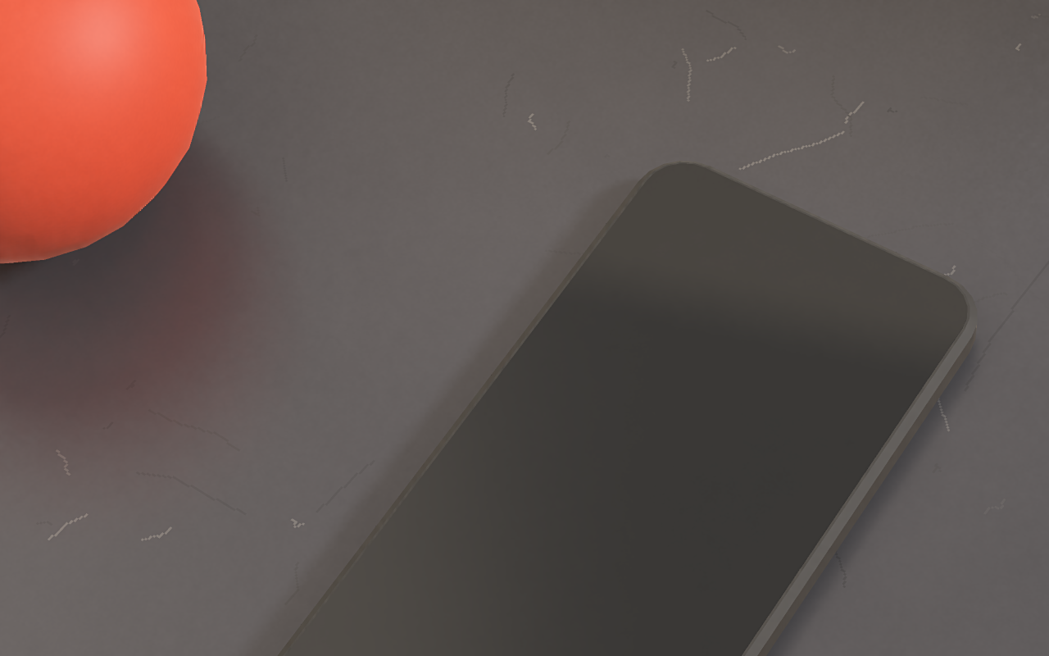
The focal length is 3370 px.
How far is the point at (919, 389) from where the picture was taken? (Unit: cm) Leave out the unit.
63.1
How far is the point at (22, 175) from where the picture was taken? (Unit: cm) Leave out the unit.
62.2
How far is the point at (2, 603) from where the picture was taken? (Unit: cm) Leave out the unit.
62.3
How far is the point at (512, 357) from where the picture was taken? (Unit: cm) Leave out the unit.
64.0
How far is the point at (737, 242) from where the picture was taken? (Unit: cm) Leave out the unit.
65.3
